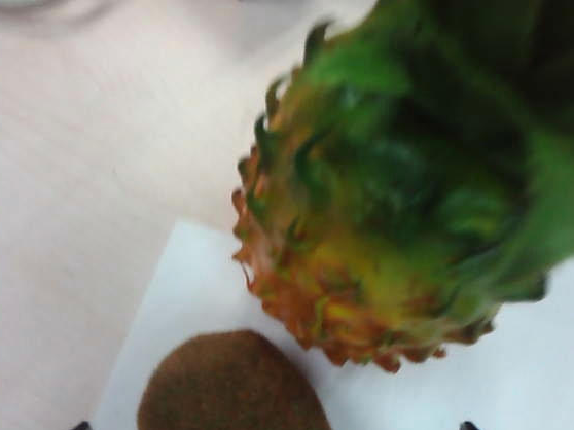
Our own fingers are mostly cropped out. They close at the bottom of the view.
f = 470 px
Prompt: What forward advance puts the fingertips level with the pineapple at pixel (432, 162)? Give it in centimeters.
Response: 2.6 centimeters

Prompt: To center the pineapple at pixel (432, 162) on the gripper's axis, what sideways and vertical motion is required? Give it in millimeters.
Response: right by 30 millimeters, up by 48 millimeters

